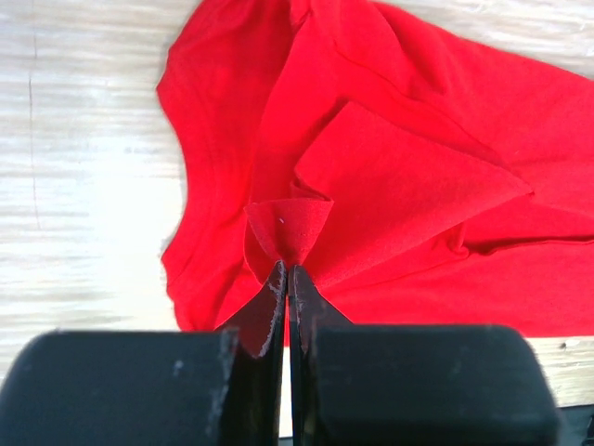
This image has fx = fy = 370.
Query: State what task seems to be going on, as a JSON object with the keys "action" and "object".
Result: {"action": "folding or spreading out", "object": "red fabric"}
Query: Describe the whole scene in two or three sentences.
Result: A piece of bright red fabric lies rumpled and partly folded on a pale, wood-grained surface. A dark two-fingered gripper reaches in from the bottom of the view, with its tips closed on a raised bit of the fabric.
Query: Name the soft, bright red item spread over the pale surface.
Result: A red cloth or garment
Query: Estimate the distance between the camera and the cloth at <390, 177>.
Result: 26.7 cm.
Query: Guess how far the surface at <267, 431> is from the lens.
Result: 6.9 cm.
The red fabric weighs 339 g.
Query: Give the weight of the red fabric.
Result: 339 g
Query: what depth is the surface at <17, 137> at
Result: 23.7 cm.
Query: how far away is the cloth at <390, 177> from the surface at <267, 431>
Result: 22.4 cm.
